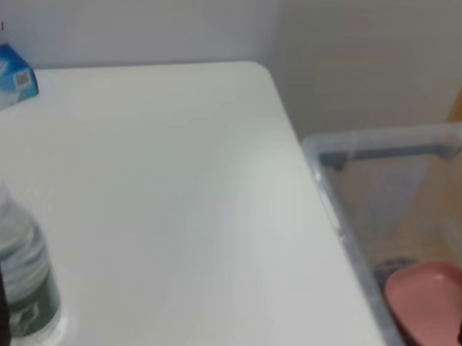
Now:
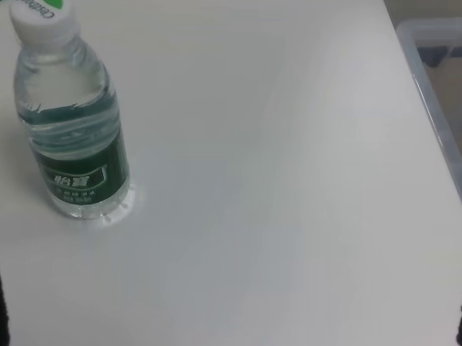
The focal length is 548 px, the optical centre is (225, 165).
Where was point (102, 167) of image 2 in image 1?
[34, 304]
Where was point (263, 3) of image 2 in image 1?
[183, 124]
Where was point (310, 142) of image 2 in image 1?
[230, 255]
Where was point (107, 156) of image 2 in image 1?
[37, 296]
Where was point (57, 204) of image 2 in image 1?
out of view
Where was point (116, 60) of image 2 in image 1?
[47, 188]
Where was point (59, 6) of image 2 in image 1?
out of view
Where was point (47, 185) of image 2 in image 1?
out of view
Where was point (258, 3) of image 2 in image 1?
[179, 125]
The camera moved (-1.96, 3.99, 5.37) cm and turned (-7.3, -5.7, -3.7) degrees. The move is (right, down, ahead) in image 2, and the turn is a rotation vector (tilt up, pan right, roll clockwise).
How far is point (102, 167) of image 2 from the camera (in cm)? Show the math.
In image 1: (34, 304)
Lens distortion: small
Without the rotation = (34, 304) rotated by (7.3, 5.7, 3.7) degrees = (91, 219)
Shift in y = 219 - 167 = 52 px
Pixels from centre = 219 - 165 = 54 px
Depth = (focal length * move down - pixels from centre * move ahead) / shift = (548 * 3.99 - 54 * 5.37) / 52 = (2186.52 - 289.98) / 52 = 1896.54 / 52 = 36.5 cm
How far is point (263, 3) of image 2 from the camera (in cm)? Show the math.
In image 1: (183, 124)
Lens distortion: small
Without the rotation = (183, 124) rotated by (7.3, 5.7, 3.7) degrees = (242, 52)
Shift in y = 52 - 3 = 49 px
Pixels from centre = 52 - 165 = -113 px
Depth = (focal length * move down - pixels from centre * move ahead) / shift = (548 * 3.99 - (-113) * 5.37) / 49 = (2186.52 - (-606.81)) / 49 = 2793.33 / 49 = 57.0 cm
